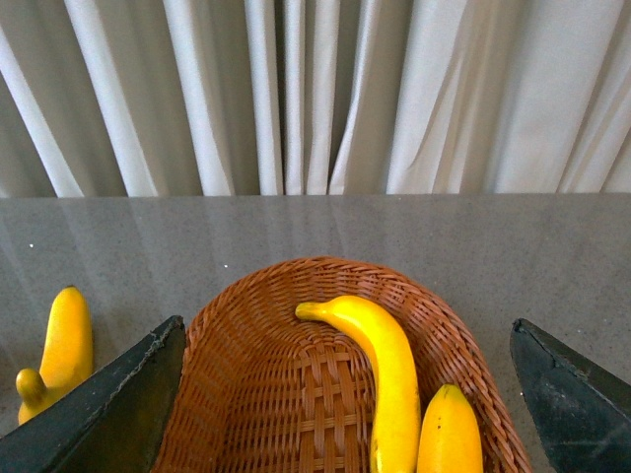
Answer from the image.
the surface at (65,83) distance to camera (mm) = 587
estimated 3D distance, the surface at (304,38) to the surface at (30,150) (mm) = 481
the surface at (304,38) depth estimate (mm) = 502
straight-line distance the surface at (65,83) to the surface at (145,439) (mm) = 673
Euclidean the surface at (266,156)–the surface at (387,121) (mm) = 196
